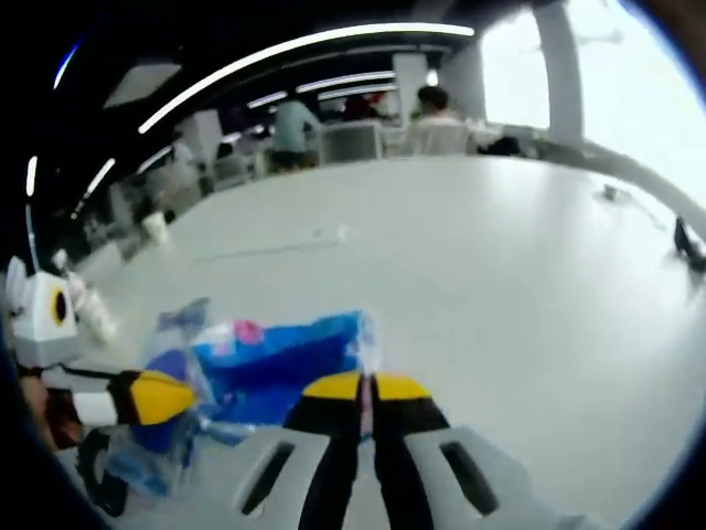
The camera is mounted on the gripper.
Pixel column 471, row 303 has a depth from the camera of 0.191 m.
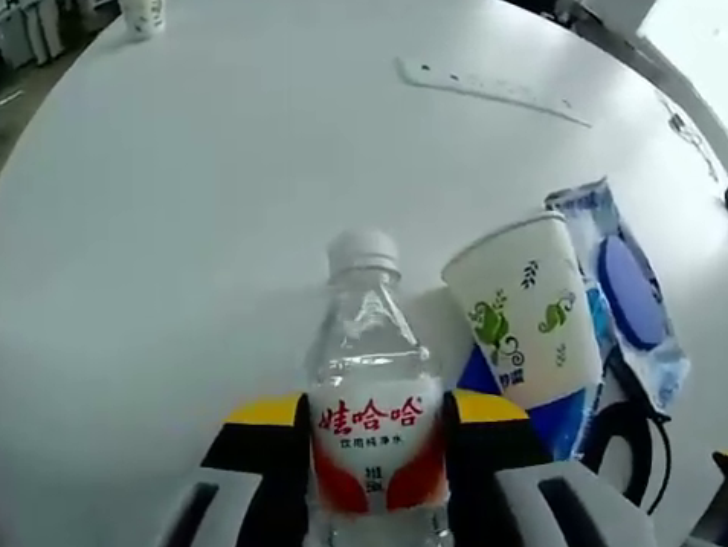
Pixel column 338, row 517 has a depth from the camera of 0.092 m.
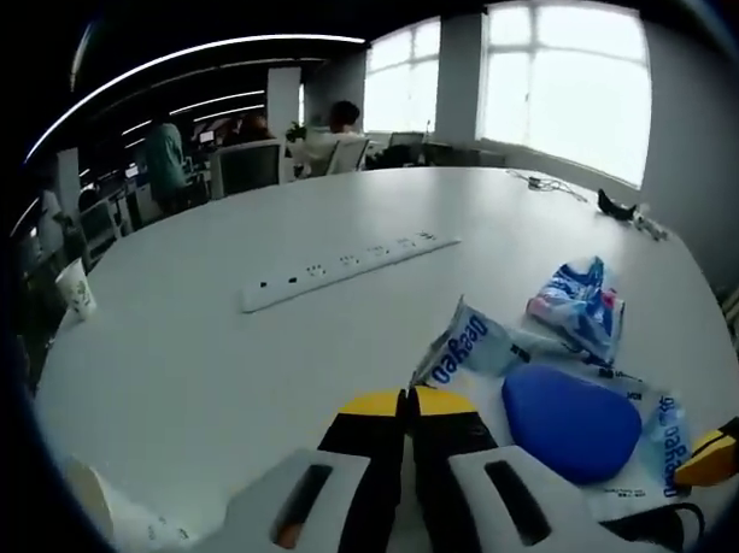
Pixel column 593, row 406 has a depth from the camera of 0.100 m.
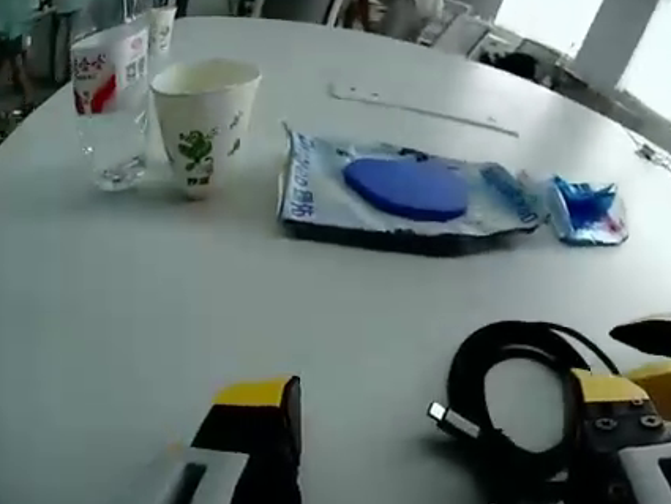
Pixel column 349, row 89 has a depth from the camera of 0.421 m.
